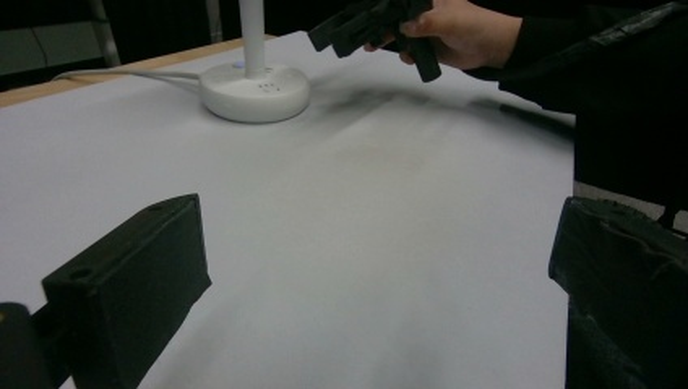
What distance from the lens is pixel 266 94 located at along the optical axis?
350 millimetres

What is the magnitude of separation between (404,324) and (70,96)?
418 mm

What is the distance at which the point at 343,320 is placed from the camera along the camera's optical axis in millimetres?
187

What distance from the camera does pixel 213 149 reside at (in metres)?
0.313

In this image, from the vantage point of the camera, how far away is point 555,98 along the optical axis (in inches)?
14.52

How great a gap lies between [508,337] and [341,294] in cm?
9.2

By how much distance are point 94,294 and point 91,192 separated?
243 mm

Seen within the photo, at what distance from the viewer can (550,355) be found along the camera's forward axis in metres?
0.179

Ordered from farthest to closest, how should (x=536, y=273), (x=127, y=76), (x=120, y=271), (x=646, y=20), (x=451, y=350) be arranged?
(x=127, y=76), (x=646, y=20), (x=536, y=273), (x=451, y=350), (x=120, y=271)

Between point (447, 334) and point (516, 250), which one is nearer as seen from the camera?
point (447, 334)

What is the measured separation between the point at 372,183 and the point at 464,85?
30.4 centimetres

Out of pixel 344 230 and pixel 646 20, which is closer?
pixel 344 230

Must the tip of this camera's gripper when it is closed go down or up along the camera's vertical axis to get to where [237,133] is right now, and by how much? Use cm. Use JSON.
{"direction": "up", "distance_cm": 6.7}

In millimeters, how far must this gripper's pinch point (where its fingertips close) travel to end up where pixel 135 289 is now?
69

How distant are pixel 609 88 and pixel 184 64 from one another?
0.513m

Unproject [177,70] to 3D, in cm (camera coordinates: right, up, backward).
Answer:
(-22.4, 16.7, -47.1)

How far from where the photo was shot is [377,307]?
19.4cm

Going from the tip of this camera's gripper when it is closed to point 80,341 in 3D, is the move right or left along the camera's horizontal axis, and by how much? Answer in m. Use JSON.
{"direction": "left", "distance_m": 0.055}

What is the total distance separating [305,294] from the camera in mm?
198

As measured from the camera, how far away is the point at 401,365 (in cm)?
16.9

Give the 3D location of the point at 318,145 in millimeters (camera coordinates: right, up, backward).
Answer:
(-24, 47, -336)

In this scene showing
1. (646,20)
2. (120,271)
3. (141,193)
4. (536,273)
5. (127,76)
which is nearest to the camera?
(120,271)

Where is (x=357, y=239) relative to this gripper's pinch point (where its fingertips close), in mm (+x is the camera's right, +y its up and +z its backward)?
(0, -22, -124)

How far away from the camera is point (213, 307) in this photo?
0.610 feet

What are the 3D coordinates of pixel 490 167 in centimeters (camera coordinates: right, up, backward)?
(13.7, 2.5, -32.8)

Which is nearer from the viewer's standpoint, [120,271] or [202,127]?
[120,271]

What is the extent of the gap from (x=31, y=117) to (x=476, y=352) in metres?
0.426
